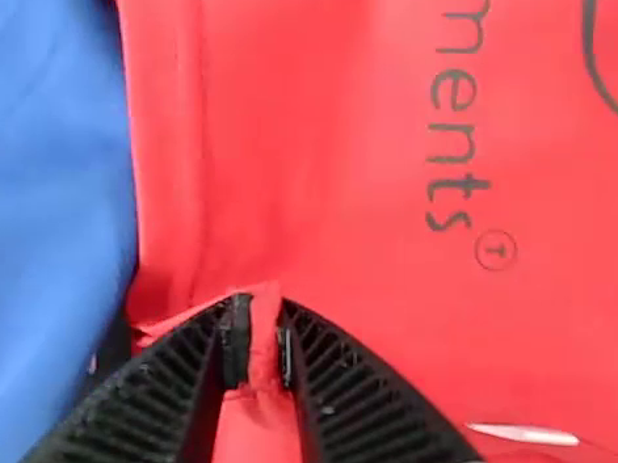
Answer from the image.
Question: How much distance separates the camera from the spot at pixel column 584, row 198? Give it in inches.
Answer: 5.7

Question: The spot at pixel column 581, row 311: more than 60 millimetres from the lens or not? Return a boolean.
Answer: True

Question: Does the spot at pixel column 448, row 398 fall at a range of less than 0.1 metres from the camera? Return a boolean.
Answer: False

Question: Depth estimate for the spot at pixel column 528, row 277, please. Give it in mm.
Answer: 143

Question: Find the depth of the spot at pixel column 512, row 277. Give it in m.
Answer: 0.143

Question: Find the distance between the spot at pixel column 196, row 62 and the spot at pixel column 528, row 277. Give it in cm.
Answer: 9.2

